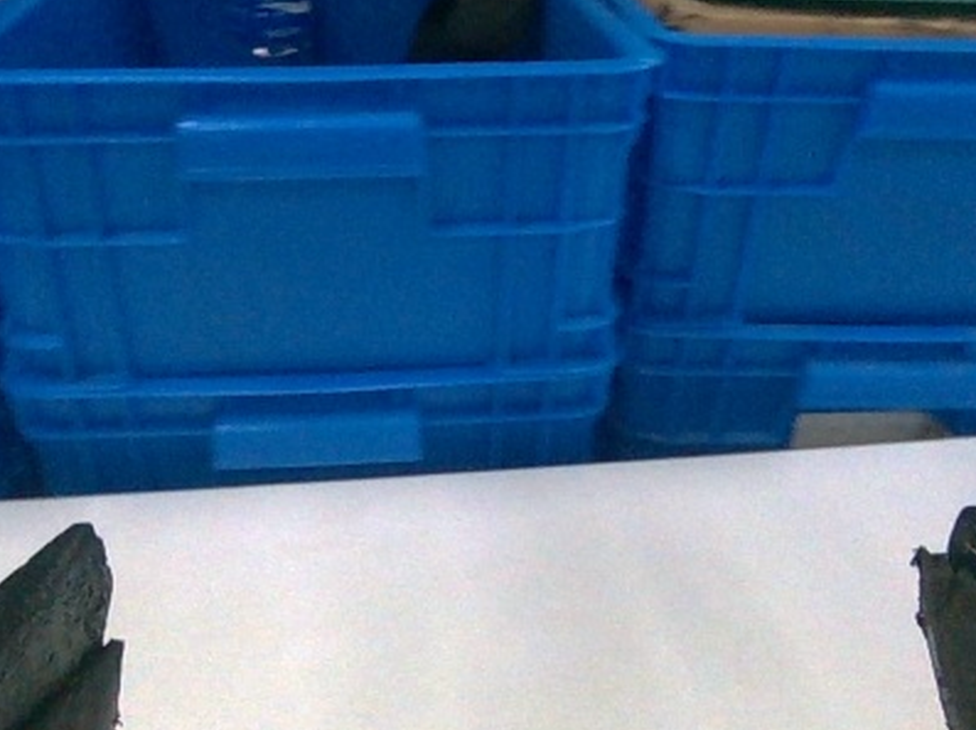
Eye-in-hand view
[INFO] distance from camera to the blue crate at (197, 215): 44.5 cm
[INFO] the blue crate at (197, 215) L/R: left
